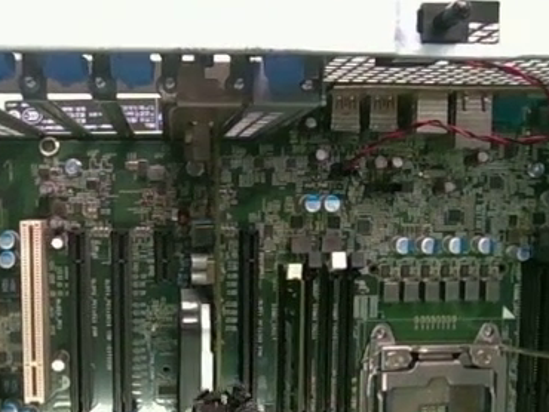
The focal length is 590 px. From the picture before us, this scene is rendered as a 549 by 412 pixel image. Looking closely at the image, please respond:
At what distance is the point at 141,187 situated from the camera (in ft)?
0.91

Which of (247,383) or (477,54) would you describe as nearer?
(477,54)

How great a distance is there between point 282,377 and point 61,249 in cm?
12.5

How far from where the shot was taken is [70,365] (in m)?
0.27

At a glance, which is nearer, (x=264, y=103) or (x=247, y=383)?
(x=264, y=103)

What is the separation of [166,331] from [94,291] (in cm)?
4.1

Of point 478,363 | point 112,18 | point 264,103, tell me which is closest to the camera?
point 112,18

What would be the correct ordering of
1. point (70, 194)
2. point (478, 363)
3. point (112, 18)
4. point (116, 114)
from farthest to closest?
1. point (478, 363)
2. point (70, 194)
3. point (116, 114)
4. point (112, 18)

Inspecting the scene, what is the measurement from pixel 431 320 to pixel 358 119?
108 millimetres

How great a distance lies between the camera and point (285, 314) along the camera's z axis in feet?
0.95

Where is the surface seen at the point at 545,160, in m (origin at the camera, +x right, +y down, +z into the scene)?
(0.135, -0.022, 0.314)

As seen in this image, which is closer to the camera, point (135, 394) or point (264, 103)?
point (264, 103)

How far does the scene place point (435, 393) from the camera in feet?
0.99

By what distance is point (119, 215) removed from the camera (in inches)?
10.85

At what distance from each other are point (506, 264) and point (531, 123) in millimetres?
71

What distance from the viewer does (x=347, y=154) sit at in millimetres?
294

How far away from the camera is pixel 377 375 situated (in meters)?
0.30

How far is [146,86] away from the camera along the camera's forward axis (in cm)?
16.7

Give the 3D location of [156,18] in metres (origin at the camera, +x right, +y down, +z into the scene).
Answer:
(-0.026, -0.042, 0.130)

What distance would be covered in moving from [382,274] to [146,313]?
0.12 metres

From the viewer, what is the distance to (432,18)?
143mm

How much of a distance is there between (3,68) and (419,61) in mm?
108

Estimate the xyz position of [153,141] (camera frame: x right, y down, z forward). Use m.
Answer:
(-0.058, -0.031, 0.278)
